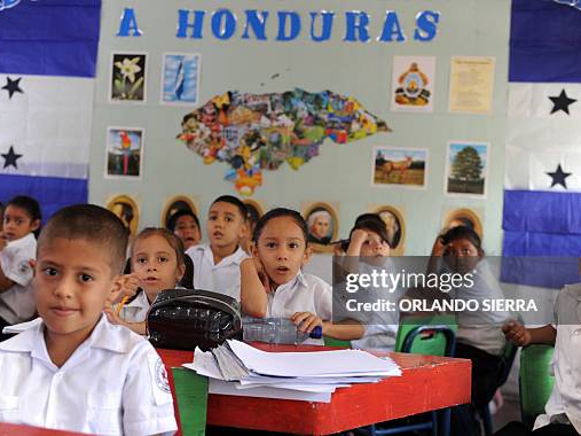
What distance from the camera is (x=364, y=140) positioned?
5.19m

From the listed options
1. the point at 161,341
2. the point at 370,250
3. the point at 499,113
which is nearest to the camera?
the point at 161,341

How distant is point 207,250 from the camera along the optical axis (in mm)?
4507

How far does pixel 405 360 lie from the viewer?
6.47 feet

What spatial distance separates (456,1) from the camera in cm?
517

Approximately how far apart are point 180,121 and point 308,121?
76cm

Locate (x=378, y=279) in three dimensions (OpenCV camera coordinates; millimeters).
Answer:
(276, 192, 2863)

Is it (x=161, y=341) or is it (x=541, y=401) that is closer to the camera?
(x=161, y=341)

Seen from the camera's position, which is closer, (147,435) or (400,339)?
(147,435)

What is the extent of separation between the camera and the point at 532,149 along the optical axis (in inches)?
200

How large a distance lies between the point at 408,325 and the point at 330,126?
7.29 ft

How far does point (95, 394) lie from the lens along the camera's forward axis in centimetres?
145

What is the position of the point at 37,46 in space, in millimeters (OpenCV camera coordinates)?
(-1550, -1049, 5559)

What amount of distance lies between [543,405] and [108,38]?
369cm

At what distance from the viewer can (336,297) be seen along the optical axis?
2811mm

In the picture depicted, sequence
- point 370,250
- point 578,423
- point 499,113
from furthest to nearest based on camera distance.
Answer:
point 499,113 → point 370,250 → point 578,423

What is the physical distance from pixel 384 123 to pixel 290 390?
372cm

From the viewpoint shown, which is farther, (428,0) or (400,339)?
(428,0)

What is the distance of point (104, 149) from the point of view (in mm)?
5441

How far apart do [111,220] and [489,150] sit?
12.7 ft

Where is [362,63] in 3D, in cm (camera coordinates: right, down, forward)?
(41, -88, 521)

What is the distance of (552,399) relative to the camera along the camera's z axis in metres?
2.50

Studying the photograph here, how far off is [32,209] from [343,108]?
6.05 feet
